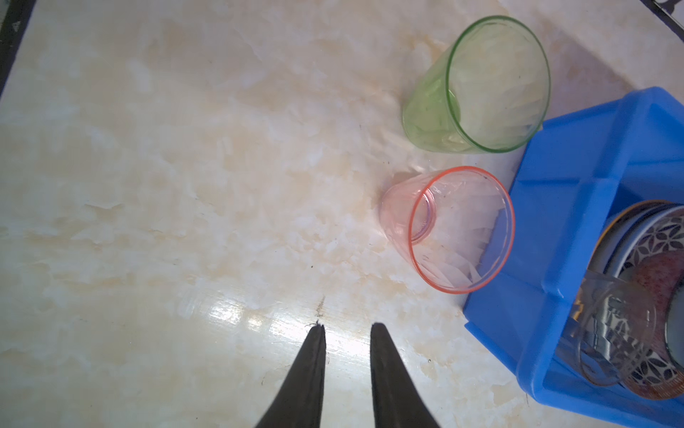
> Depth estimate for the spot at pixel (259, 263), please.
About 8.9 in from the camera.
> How far away from the viewer does the spot at pixel (160, 358) sit?
The depth is 8.5 in.
> Depth-wise, how much farther is the spot at pixel (563, 123) than the spot at pixel (310, 345)?
Around 6.2 in, I think.
> i need the depth for the spot at pixel (132, 79)
About 7.7 in from the camera.
> please estimate depth for the spot at pixel (359, 103)
Its depth is about 9.2 in.
> Give me the range from the camera to the spot at pixel (286, 272).
Its depth is about 9.2 in.
